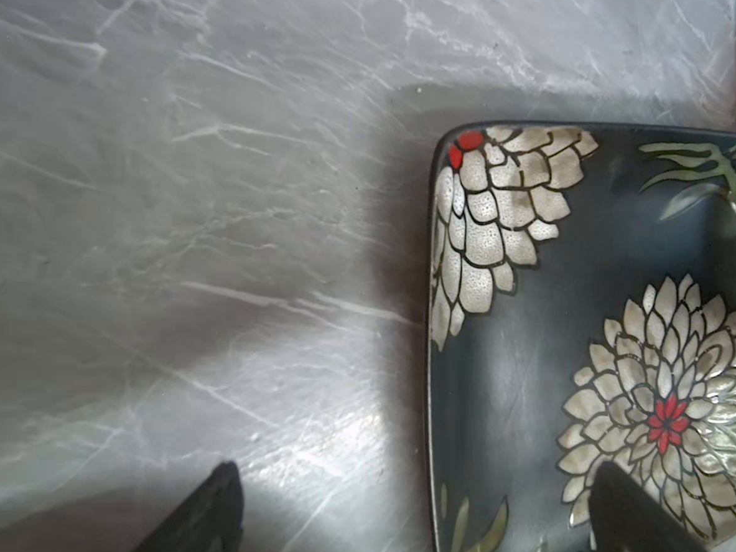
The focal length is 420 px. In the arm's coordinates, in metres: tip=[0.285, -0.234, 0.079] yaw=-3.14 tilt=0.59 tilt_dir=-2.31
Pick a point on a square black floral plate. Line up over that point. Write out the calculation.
Square black floral plate: pixel (582, 303)
Spot straight below the gripper: (341, 388)
Gap right in the image ≈ 0.105 m
Gap up in the image ≈ 0.024 m
Image right, in the arm's axes = (cos(yaw), sin(yaw)) = (cos(-3.14), sin(-3.14)) = (-1.000, -0.002)
Image up, in the arm's axes = (-sin(yaw), cos(yaw)) = (0.002, -1.000)
Move = gap right × image right + gap up × image up = 0.105 × (-1.000, -0.002) + 0.024 × (0.002, -1.000) = (-0.105, -0.024) m
Goal = tip + move = (0.285, -0.234) + (-0.105, -0.024) = (0.180, -0.258) m
Distance to move = √((-0.105)² + (-0.024)²) = 0.108 m
Lined up before the move (within 0.02 m)? 0.108 ≥ 0.02, so no
